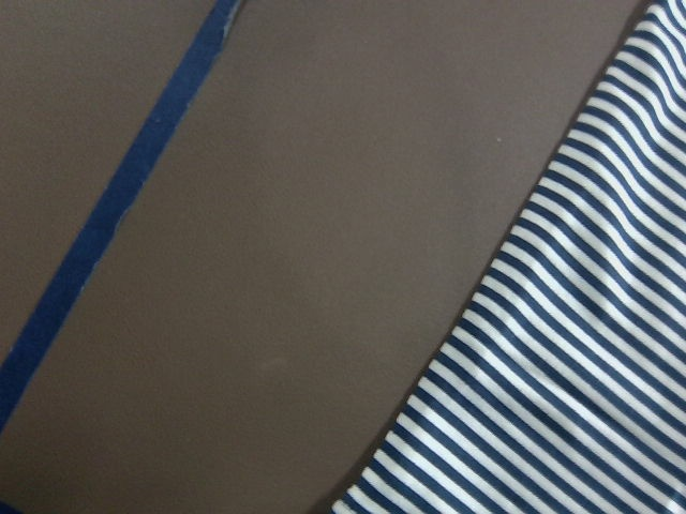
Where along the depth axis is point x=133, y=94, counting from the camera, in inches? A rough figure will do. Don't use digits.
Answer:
Six inches
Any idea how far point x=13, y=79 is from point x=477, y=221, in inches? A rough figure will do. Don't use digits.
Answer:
Six inches
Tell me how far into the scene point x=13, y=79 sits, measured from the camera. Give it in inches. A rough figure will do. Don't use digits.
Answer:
Six inches
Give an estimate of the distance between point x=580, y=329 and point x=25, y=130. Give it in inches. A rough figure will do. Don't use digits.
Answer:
Eight inches
